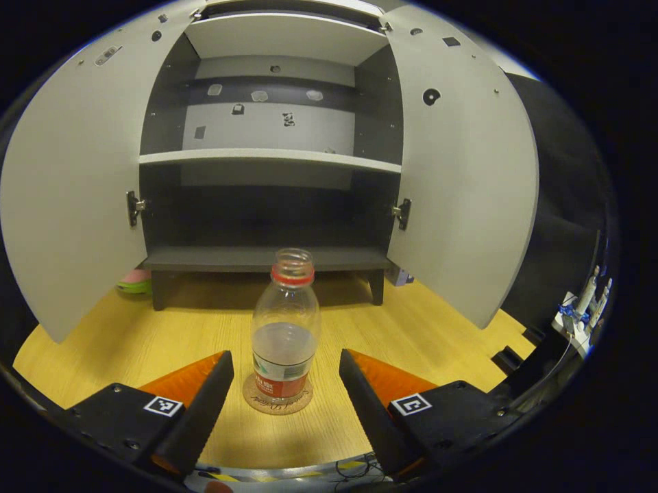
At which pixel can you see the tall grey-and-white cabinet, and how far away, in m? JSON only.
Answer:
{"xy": [269, 205], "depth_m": 0.538}

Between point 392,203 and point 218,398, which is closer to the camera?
point 218,398

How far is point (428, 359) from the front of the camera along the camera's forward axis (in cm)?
30.6

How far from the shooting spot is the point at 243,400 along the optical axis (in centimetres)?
19.5

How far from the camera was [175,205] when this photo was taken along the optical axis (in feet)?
1.35

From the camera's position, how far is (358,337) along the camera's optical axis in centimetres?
35.1

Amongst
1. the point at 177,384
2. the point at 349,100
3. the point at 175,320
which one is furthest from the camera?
the point at 349,100

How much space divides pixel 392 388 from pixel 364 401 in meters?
0.02

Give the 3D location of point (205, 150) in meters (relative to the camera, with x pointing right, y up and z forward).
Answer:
(-0.175, 0.165, 0.258)

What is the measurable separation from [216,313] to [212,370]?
280 mm

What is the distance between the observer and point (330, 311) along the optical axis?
1.352 feet

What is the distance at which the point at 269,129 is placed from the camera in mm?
503

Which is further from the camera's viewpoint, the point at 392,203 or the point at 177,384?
the point at 392,203

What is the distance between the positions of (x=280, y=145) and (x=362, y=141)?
0.22 meters

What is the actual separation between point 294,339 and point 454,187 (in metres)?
0.29

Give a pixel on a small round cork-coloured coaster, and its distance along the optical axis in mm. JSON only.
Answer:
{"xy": [277, 401], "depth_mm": 181}

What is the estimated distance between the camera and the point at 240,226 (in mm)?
470

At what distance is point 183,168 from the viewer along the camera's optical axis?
43.2 cm

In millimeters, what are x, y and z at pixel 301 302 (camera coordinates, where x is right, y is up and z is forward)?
(-18, -43, 140)
